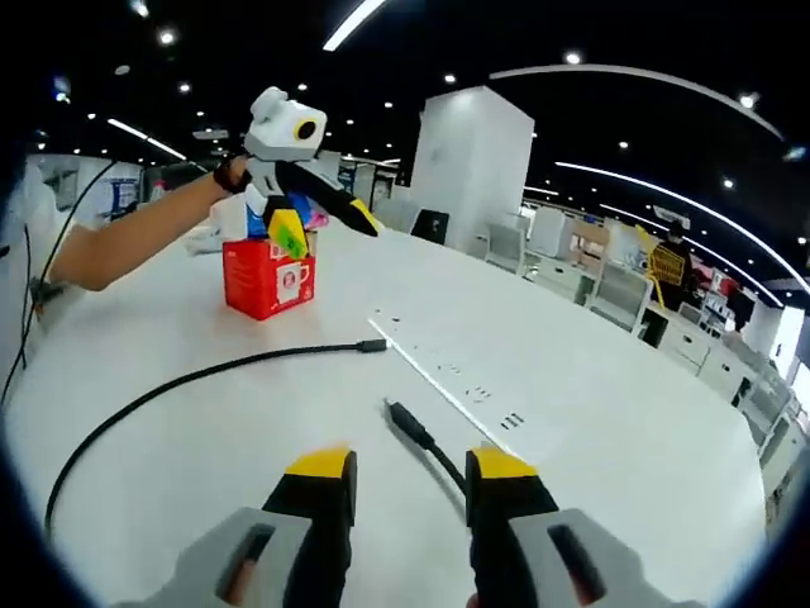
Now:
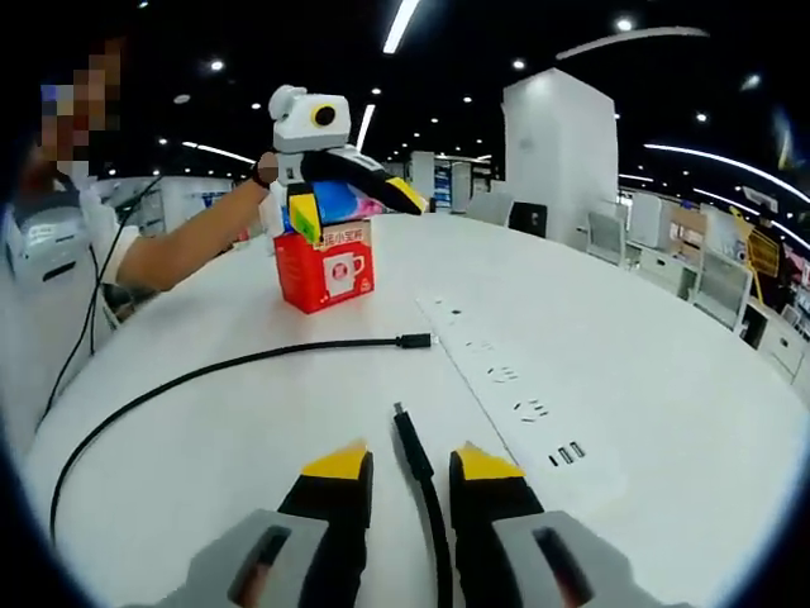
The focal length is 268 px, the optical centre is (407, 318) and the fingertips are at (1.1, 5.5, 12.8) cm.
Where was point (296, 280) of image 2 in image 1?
[246, 287]
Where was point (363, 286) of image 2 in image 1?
[306, 294]
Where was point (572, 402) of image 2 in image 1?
[514, 393]
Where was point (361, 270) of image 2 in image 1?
[305, 279]
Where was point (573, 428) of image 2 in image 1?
[513, 405]
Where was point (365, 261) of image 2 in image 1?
[309, 270]
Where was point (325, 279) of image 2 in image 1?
[277, 287]
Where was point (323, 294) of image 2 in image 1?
[273, 301]
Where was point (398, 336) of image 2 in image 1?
[358, 342]
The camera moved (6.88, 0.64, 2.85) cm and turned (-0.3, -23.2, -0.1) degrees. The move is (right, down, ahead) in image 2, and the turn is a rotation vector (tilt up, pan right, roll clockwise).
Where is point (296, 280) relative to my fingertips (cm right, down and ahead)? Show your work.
Match in image 1: (246, 287)
Lens distortion: too large to triangulate
Depth ≈ 30.6 cm
Right of the camera ≈ -13.5 cm
Down from the camera ≈ -4.7 cm
From the fingertips = (right, down, depth) − fingertips = (-13.5, -4.7, 30.6) − (1.1, 5.5, 12.8) = (-14.6, -10.2, 17.8) cm
If I closed now, would that point be between the fingertips? no
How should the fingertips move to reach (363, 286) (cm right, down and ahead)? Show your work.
Match in image 1: (306, 294)
Lens distortion: too large to triangulate
Depth ≈ 36.0 cm
Right of the camera = (x − centre x) × depth ÷ focal length = (363 − 407) × 36.0 ÷ 268 = -5.9 cm
Down from the camera = (y − centre y) × depth ÷ focal length = (286 − 318) × 36.0 ÷ 268 = -4.3 cm
From the fingertips = (right, down, depth) − fingertips = (-5.9, -4.3, 36.0) − (1.1, 5.5, 12.8) = (-7.0, -9.8, 23.2) cm
If I closed now, would that point be between the fingertips? no
